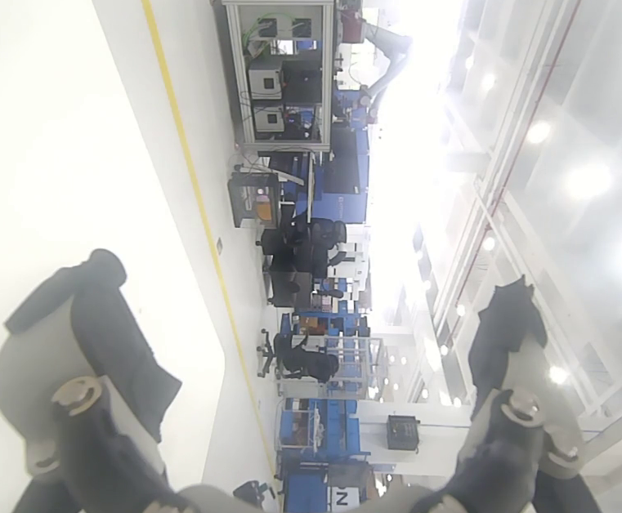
Depth-wise, point x=332, y=167 or point x=422, y=315: which comes first? Answer: Point x=332, y=167.
Estimate the camera's range to point x=167, y=104. Answer: 2.10 meters or so.
Distance from camera to point x=431, y=298 minus distance to point x=323, y=167: what is it? Answer: The gap is 3.03 meters.
Find out if point x=618, y=167 is farther than 8 meters from the camera
Answer yes or no. Answer: No.
Could you estimate how far point x=499, y=115 is from the camera? Answer: Looks like 5.59 meters.
